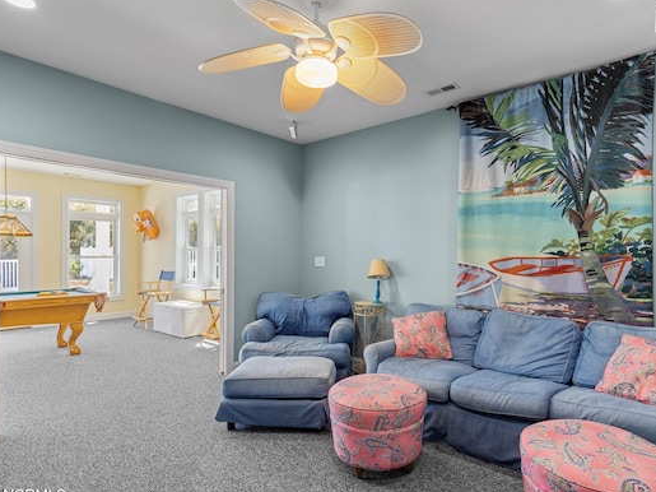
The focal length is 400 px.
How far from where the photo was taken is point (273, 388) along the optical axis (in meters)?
2.95

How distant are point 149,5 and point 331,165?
2.73m

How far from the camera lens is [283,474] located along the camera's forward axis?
7.92ft

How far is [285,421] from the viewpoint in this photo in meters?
2.94

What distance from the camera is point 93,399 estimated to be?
3.75 metres

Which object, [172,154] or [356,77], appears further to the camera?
[172,154]

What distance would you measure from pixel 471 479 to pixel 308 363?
4.51 ft

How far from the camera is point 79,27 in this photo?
8.75 ft

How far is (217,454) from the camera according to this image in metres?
2.68

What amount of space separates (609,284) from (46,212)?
8.52 metres

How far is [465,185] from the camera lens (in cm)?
355

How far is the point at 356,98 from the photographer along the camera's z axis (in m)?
3.64

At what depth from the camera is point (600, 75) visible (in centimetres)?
284

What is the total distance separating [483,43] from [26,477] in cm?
396

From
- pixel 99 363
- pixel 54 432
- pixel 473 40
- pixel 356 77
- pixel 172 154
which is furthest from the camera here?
pixel 99 363

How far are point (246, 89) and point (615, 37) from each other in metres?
2.80

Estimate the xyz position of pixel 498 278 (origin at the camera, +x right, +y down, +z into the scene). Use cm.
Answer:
(149, 28, 333)

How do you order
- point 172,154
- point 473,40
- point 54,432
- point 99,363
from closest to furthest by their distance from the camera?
point 473,40, point 54,432, point 172,154, point 99,363

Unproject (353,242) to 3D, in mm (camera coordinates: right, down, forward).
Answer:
(311, -35, 4607)

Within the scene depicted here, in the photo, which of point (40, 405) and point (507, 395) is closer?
point (507, 395)

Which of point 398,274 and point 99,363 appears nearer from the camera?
point 398,274

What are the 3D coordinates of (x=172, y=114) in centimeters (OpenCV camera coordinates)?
(-149, -128, 398)

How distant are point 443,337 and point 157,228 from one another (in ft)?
21.2
